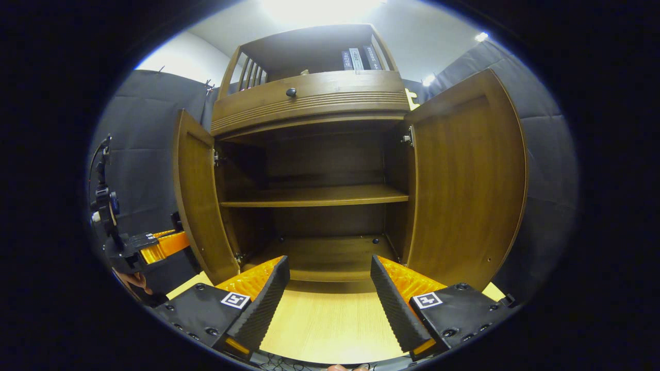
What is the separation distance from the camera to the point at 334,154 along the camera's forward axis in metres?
0.716

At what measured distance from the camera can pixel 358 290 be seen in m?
0.481

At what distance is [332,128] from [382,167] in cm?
33.2

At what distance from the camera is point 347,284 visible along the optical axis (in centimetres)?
52.0

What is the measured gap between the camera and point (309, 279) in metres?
0.455

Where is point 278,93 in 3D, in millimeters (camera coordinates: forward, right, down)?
(334, -132, -273)

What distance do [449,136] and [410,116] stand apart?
0.141 m

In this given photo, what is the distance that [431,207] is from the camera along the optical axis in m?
0.279

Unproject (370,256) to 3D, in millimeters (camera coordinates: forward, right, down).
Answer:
(564, 150, 286)

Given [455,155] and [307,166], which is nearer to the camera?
[455,155]

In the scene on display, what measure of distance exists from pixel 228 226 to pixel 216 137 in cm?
31.4

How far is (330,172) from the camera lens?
0.731m

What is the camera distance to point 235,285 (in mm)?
81

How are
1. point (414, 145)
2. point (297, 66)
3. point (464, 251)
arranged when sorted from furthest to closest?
point (297, 66)
point (414, 145)
point (464, 251)

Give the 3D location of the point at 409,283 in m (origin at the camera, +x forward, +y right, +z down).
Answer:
(0.088, 0.054, 0.073)

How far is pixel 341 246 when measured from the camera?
673mm

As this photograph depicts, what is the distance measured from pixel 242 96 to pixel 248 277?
0.479 metres

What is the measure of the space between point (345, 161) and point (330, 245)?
428mm

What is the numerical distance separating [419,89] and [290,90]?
4.079 feet

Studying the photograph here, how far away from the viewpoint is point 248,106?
1.123ft

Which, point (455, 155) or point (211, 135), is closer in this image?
point (455, 155)

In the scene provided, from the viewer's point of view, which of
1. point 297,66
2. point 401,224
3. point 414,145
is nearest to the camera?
point 414,145

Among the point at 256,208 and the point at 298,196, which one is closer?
the point at 298,196
